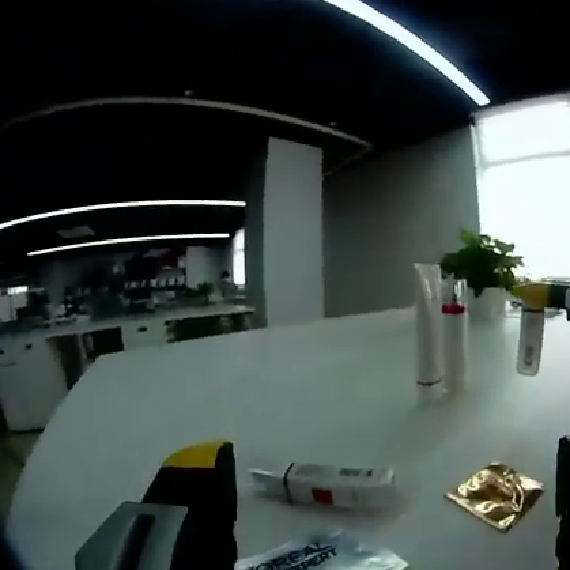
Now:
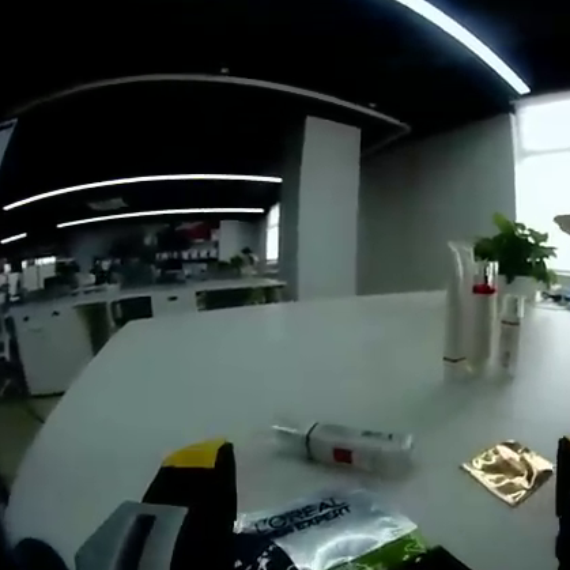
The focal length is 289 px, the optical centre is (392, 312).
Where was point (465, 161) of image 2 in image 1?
[427, 176]
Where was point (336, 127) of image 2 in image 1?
[298, 148]
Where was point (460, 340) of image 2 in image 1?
[433, 363]
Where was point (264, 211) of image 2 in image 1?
[229, 236]
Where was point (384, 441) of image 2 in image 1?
[363, 478]
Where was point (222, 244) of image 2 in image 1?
[189, 270]
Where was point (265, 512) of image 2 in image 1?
[251, 560]
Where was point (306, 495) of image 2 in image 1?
[290, 540]
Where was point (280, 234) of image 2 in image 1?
[246, 259]
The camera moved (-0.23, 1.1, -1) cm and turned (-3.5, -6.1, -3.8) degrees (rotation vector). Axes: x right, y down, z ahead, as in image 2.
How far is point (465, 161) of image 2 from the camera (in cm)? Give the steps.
Same point in image 1: (427, 176)
Lens distortion: too large to triangulate
Depth by eye ≈ 263.9 cm
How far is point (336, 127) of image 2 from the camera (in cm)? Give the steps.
Same point in image 1: (298, 148)
Lens distortion: too large to triangulate
Depth by eye ≈ 270.0 cm
